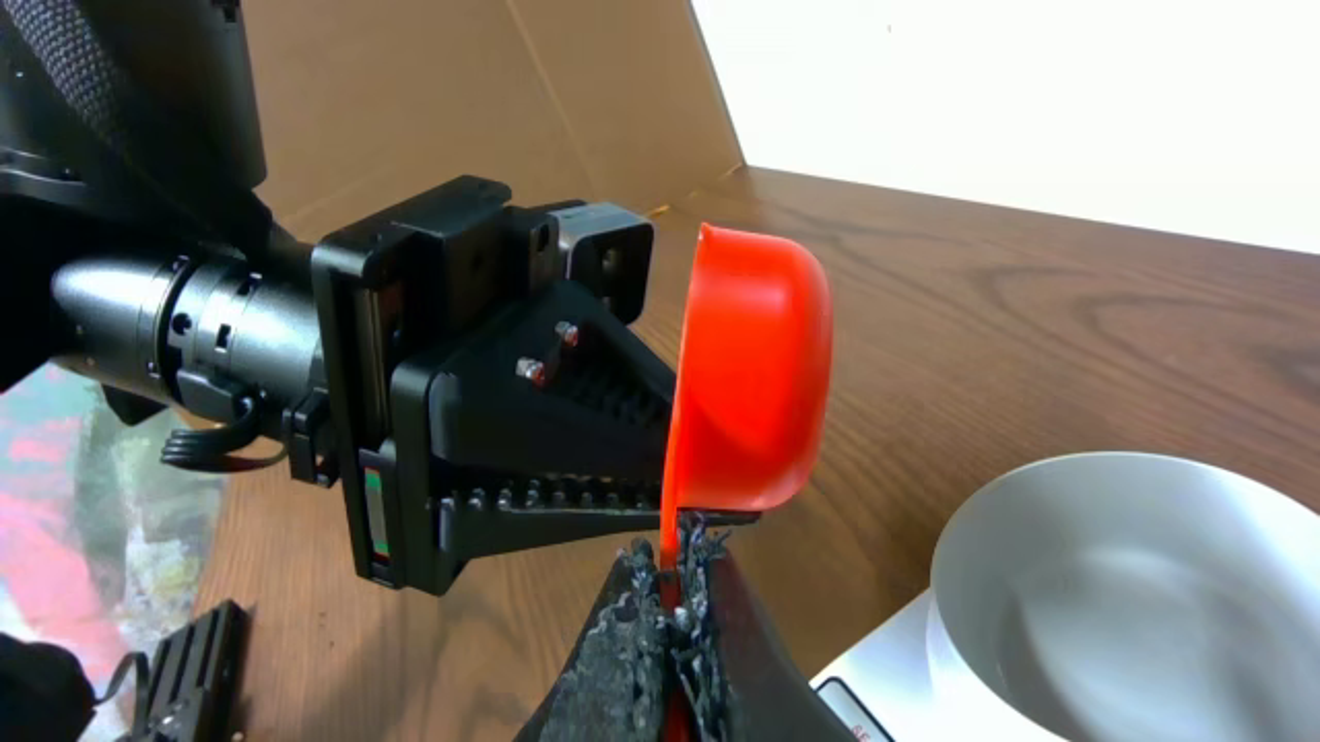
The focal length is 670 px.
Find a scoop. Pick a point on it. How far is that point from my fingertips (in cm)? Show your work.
Where the fingertips would meet: pixel (651, 613), depth ≈ 9.5 cm
Scoop: pixel (757, 318), depth ≈ 9.8 cm
Ahead = object depth − fingertip depth = 9.8 − 9.5 = 0.3 cm
Right of the fingertips ≈ 1.5 cm
Down from the fingertips ≈ -4.2 cm
Distance = √(ahead² + right² + down²) = √(0.3² + 1.5² + (-4.2)²) = 4.5 cm
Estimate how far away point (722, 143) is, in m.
0.99
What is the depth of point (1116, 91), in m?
0.47
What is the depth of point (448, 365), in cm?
14.2
